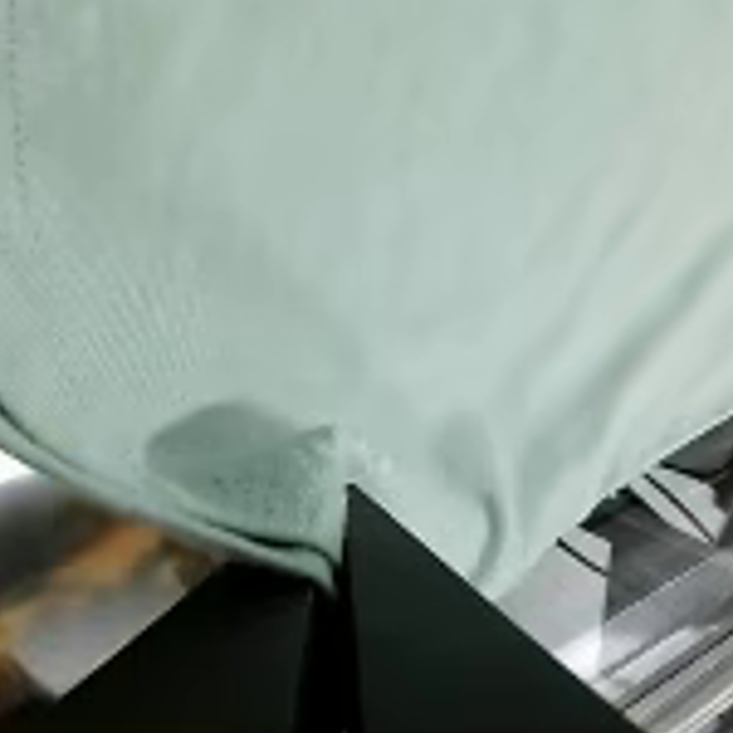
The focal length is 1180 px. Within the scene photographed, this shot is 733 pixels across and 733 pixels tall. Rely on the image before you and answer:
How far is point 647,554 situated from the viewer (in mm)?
485

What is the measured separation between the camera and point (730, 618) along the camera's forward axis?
56.1cm

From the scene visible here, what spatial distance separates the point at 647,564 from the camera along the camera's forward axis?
489 mm

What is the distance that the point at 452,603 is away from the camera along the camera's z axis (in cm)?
12.9

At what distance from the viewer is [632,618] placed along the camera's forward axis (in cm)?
49.9

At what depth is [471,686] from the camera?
0.376ft

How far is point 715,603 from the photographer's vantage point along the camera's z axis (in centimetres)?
54.5

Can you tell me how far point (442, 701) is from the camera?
0.112 m
